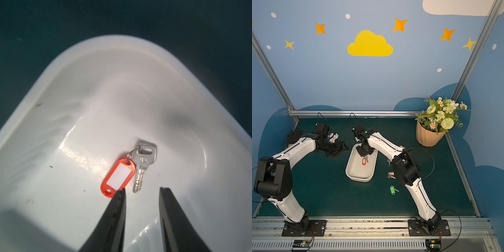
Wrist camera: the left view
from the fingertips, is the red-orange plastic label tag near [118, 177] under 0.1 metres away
yes
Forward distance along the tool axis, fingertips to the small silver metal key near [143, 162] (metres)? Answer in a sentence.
That'd be 0.051 metres.
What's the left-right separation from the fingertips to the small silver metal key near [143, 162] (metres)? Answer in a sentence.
It comes to 0.003 metres to the right.
